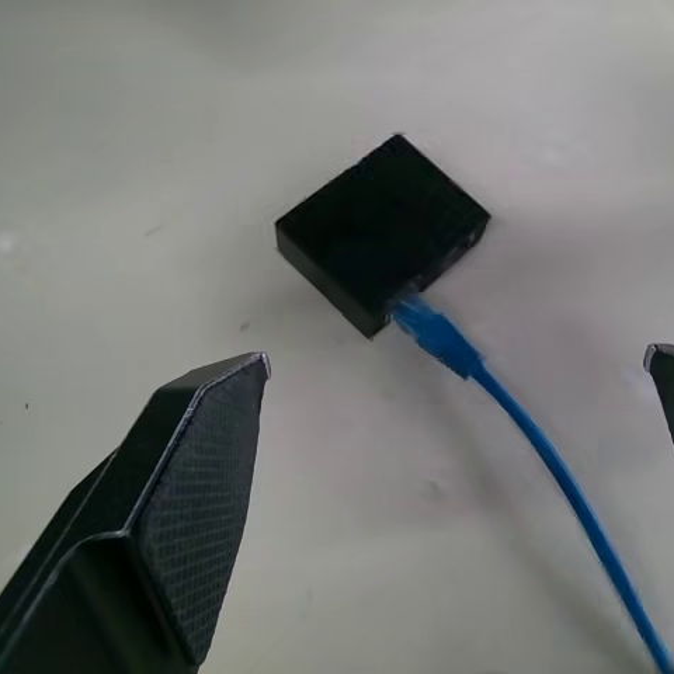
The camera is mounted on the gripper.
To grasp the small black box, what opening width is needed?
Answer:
It measures about 5 cm.
